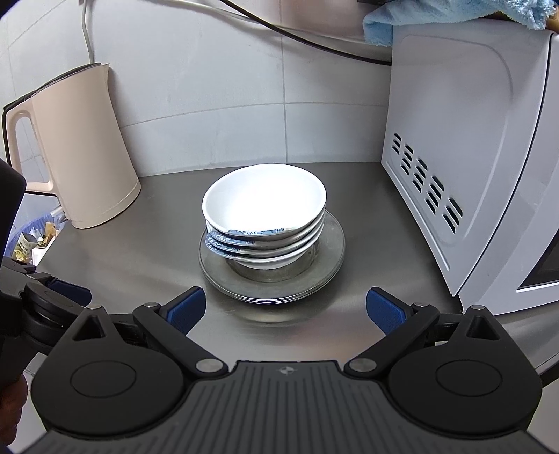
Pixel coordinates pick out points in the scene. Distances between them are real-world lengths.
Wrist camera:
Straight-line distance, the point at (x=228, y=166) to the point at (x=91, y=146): twenty-five centimetres.
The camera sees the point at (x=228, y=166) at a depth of forty-five centimetres.
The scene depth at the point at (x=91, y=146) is twenty-nine centimetres.
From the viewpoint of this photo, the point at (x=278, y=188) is twenty-eight centimetres away.
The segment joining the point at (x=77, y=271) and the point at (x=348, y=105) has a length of forty-eight centimetres.
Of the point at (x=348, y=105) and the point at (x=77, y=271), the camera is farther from the point at (x=348, y=105).
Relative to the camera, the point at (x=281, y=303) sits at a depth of twenty-five centimetres.
